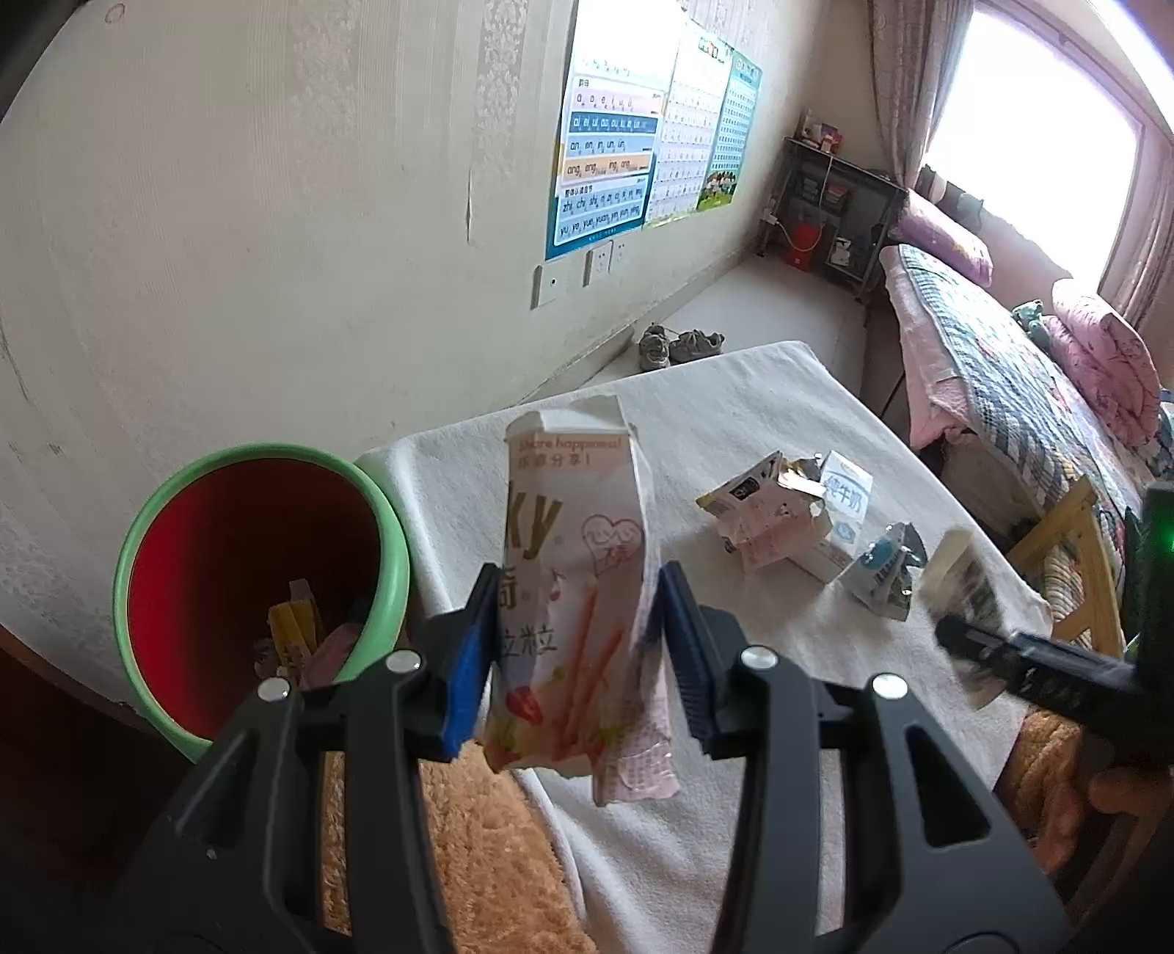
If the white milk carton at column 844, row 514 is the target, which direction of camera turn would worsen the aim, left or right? left
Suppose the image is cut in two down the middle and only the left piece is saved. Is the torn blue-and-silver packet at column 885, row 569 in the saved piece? no
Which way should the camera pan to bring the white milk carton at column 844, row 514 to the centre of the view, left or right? right
